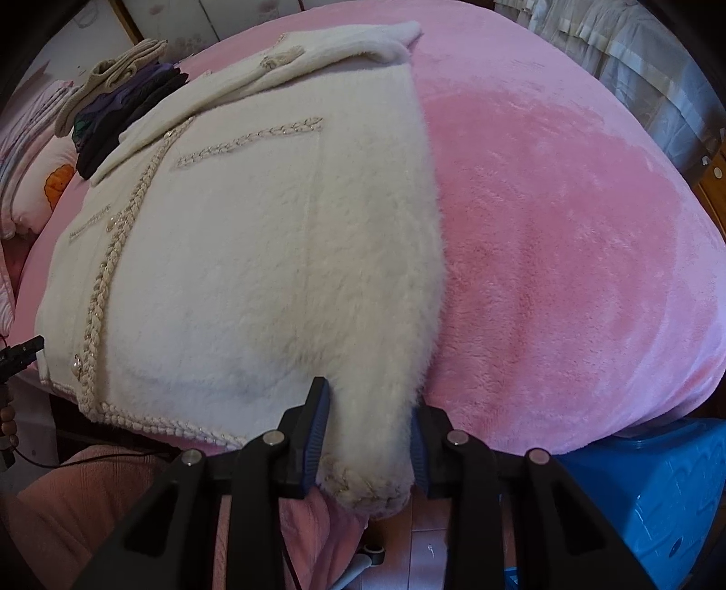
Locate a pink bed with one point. (567, 235)
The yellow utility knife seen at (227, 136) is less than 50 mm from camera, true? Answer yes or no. I can't spot any yellow utility knife.
